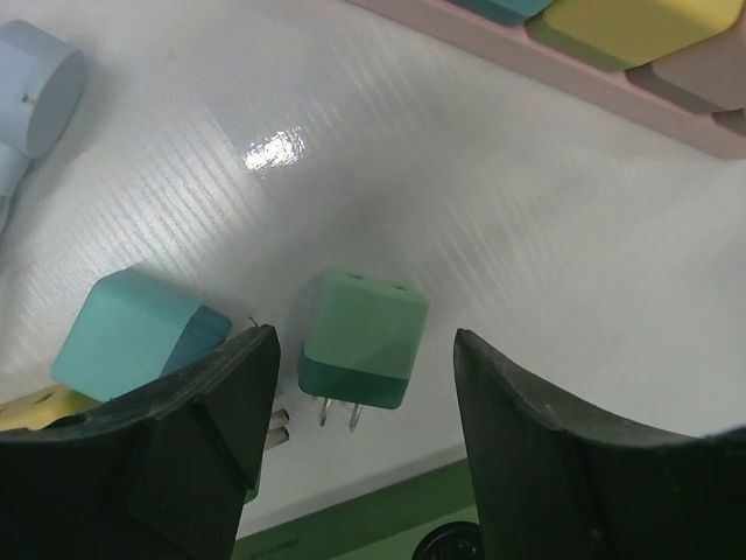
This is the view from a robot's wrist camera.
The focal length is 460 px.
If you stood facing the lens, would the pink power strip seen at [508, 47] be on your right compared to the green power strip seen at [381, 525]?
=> no
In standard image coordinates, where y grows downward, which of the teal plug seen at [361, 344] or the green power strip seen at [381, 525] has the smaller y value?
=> the teal plug
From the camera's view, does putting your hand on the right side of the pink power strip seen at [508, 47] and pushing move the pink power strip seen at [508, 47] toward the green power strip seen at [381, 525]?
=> yes
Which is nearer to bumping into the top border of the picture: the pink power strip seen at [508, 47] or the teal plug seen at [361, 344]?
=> the pink power strip
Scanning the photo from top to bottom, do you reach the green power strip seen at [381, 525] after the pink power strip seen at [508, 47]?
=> yes
